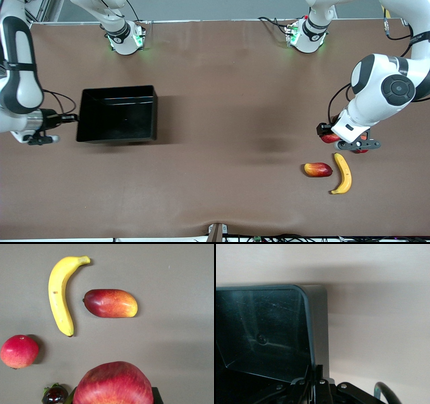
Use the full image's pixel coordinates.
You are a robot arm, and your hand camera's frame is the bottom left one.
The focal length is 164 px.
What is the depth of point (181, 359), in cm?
41.0
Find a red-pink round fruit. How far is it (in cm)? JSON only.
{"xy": [19, 351], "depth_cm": 36.4}
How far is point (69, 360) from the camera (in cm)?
42.8
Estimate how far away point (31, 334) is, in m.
0.42
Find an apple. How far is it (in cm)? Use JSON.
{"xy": [113, 396], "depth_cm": 11.8}
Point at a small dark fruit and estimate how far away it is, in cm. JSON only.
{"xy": [55, 395], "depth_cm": 39.9}
